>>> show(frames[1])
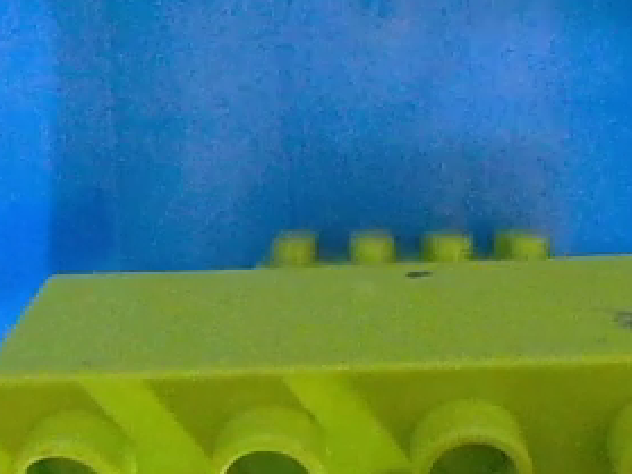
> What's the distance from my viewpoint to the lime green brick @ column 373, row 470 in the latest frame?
Approximately 3.0 inches
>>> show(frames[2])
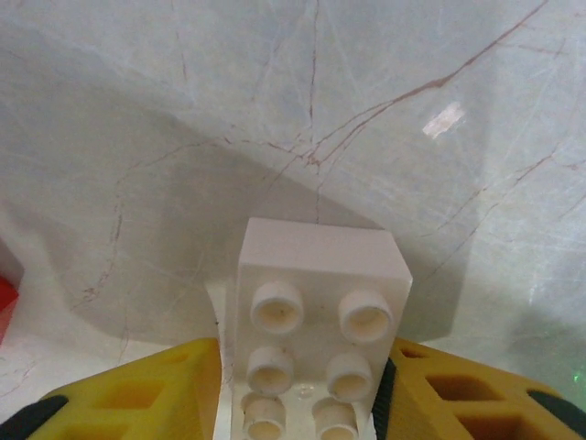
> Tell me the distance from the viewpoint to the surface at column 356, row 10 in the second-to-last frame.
Approximately 7.9 inches
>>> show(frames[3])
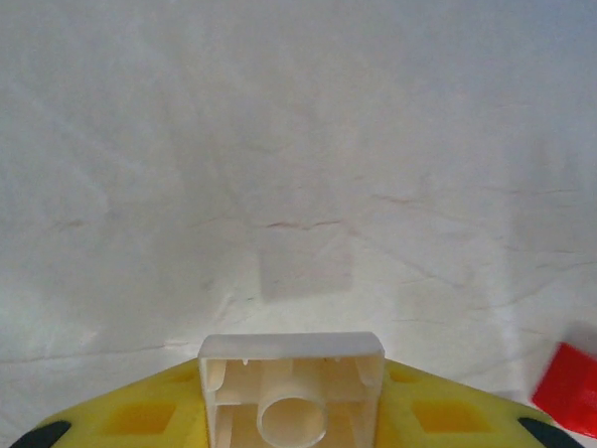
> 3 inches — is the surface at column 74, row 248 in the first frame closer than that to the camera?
Nope
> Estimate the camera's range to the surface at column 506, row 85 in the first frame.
Approximately 7.9 inches
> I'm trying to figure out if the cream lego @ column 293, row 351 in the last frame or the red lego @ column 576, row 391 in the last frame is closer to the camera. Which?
The cream lego
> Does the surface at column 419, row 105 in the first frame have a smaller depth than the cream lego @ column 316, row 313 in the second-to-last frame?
Nope
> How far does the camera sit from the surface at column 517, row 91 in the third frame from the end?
Approximately 7.9 inches
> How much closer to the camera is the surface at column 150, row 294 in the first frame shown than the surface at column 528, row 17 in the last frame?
2.5 inches
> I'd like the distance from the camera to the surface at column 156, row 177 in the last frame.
Approximately 5.3 inches
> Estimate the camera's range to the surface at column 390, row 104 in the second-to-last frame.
Approximately 2.7 inches
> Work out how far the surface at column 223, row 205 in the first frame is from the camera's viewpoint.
Approximately 8.1 inches
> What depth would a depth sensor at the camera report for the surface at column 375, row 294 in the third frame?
Approximately 6.2 inches
